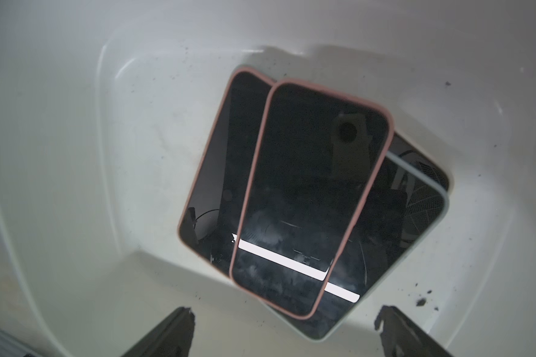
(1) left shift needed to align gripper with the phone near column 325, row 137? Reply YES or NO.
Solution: NO
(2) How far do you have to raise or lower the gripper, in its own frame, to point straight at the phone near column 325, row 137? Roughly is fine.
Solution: Move the gripper 6 cm up.
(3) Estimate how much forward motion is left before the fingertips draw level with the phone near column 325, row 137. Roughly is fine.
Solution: I'd say 6 cm.
